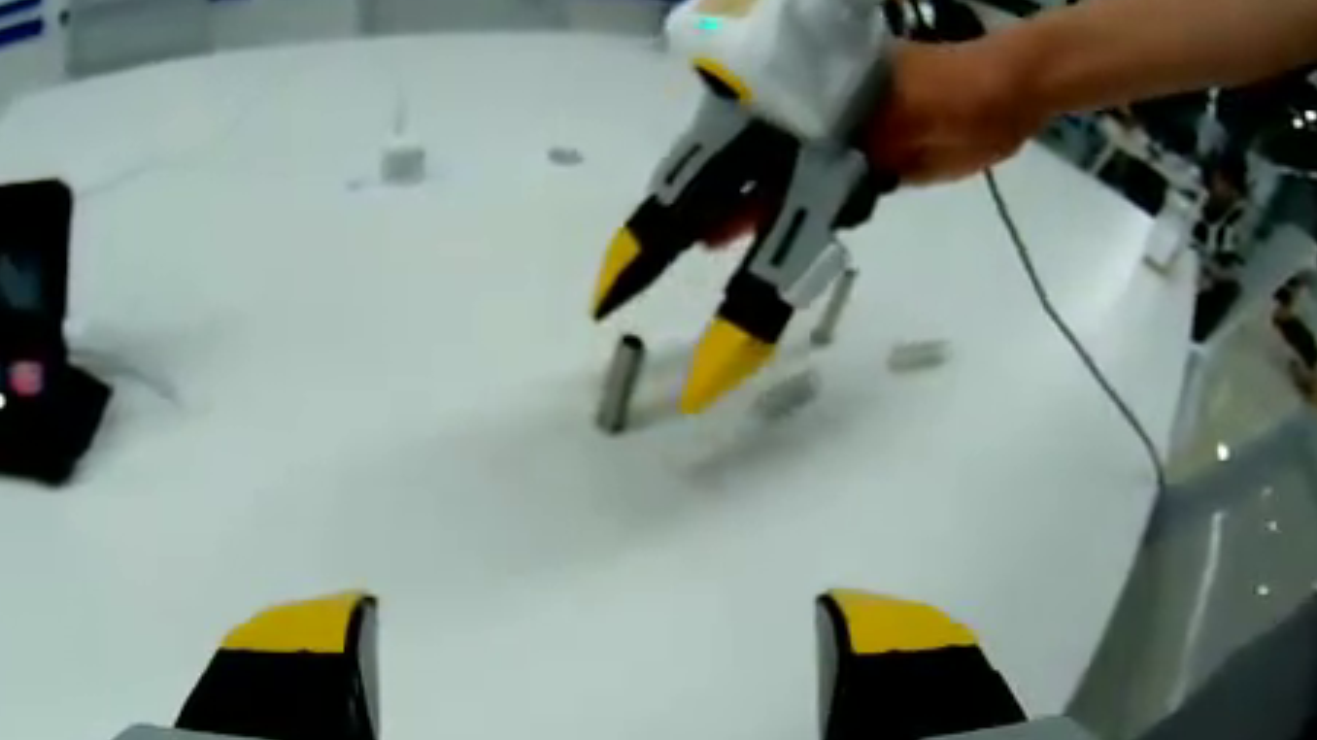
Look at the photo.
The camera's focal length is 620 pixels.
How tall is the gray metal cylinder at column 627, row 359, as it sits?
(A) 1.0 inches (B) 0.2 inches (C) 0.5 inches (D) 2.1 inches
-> D
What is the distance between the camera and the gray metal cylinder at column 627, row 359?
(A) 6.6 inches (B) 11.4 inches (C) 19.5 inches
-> B
